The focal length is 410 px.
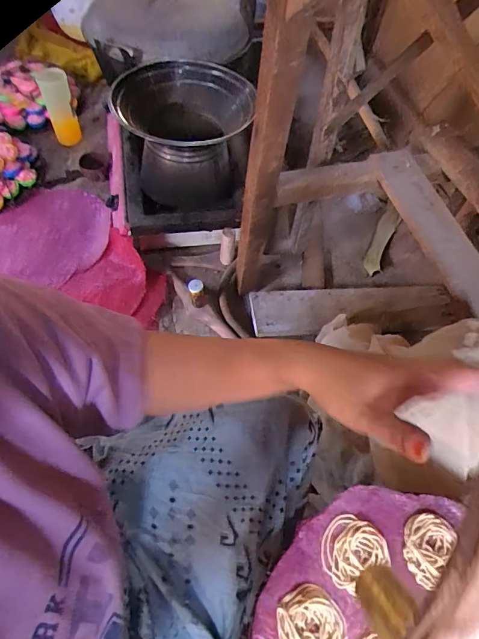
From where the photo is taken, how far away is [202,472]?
18.96 inches

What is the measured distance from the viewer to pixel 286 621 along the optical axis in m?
0.387

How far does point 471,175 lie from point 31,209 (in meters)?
1.101

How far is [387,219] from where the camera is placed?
1323 mm

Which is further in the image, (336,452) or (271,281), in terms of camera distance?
(271,281)

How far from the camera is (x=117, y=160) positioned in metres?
1.108

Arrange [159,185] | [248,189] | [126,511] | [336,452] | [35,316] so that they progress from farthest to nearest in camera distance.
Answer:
[159,185] > [248,189] > [336,452] > [126,511] > [35,316]

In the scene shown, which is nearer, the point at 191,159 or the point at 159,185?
the point at 191,159

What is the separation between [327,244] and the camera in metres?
1.225

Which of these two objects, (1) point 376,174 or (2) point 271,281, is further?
(2) point 271,281

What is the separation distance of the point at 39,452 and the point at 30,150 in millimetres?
1246

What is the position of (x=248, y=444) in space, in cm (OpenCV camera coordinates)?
(1.0, 14.8, 48.6)

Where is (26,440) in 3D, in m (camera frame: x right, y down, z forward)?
(-0.128, 0.073, 0.247)

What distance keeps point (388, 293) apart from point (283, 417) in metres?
0.729

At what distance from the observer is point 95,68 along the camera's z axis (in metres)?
1.492

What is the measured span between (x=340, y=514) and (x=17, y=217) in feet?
3.648

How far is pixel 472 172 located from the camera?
0.818m

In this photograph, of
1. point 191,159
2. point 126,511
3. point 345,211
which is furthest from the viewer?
point 345,211

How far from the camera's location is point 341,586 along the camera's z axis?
41.1cm

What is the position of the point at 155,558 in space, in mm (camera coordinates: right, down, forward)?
(-98, 277, 476)

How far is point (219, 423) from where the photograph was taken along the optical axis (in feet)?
1.672

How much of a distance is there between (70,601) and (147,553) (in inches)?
8.26

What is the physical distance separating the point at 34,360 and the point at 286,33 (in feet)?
1.651
